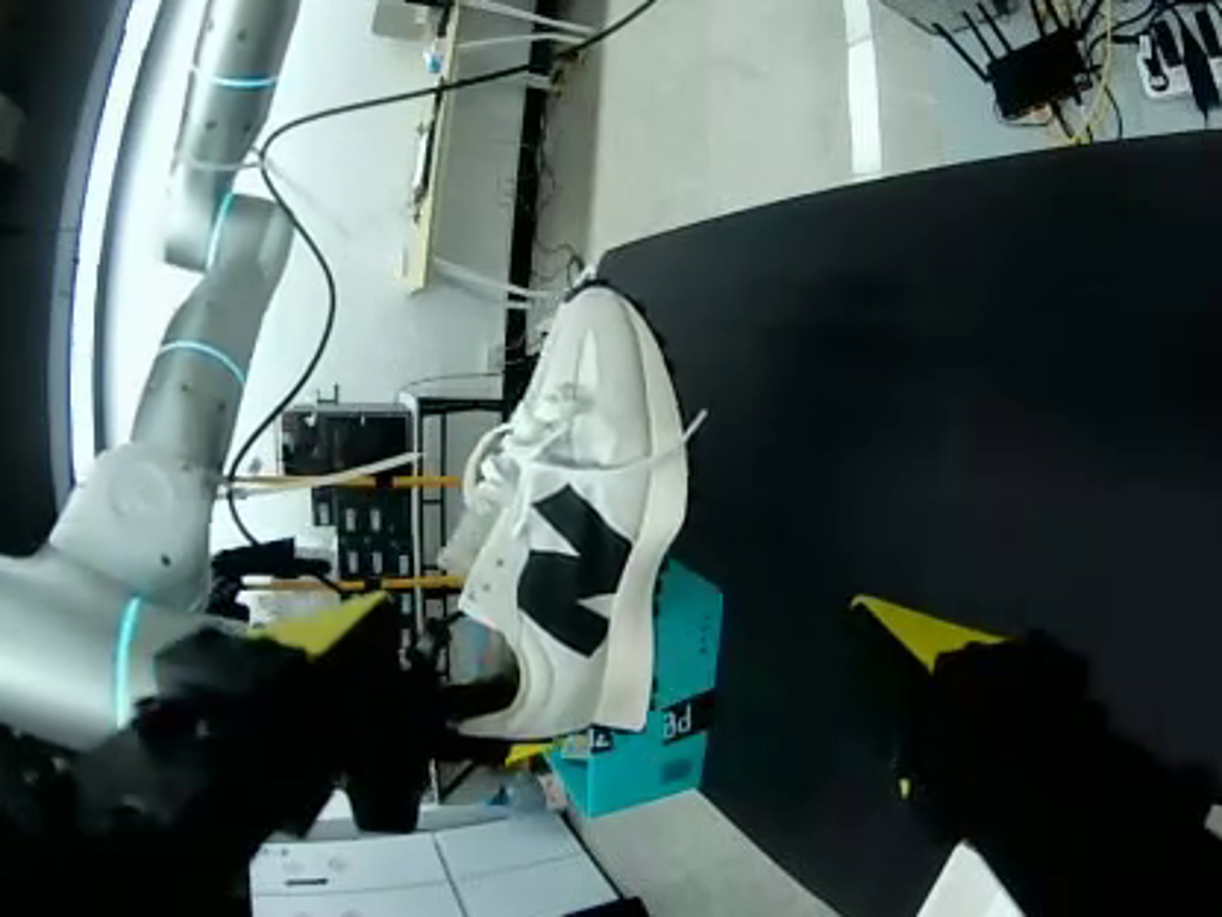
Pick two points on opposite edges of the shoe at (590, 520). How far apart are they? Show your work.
Real size: about 12.1 cm
Edges: (470, 498), (675, 537)
Apparent size = sqrt((675 - 470)^2 + (537 - 498)^2) = 209 px
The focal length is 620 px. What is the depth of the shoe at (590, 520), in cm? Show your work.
Depth = focal length * real size / apparent size = 620 * 12.1 / 209 = 35.9 cm
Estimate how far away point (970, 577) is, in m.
0.382
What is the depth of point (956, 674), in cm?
7.3
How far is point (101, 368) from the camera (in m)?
2.379
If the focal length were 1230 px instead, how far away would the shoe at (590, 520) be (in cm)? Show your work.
Depth = focal length * real size / apparent size = 1230 * 12.1 / 209 = 71.2 cm
